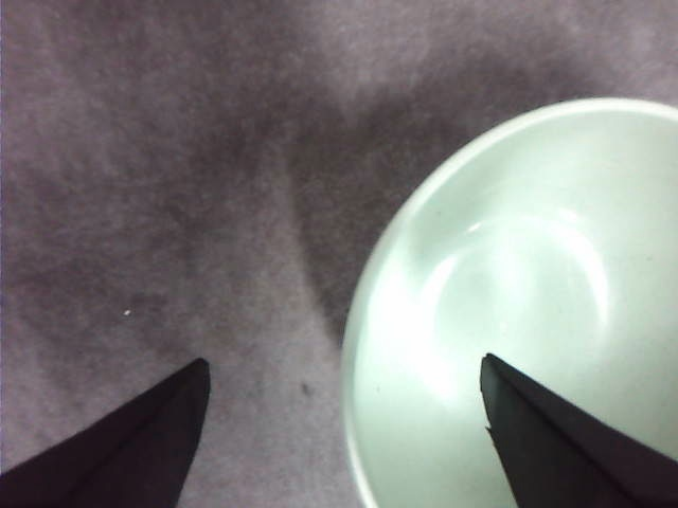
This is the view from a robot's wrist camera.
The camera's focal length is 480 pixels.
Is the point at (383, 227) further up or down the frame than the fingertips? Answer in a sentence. The point at (383, 227) is further up in the frame.
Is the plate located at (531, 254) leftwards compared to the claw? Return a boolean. false
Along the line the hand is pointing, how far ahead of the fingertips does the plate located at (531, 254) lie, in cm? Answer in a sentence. The forward distance from the fingertips along the gripper's pointing direction to the plate located at (531, 254) is 4.9 cm.
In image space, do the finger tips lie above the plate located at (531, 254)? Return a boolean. False.
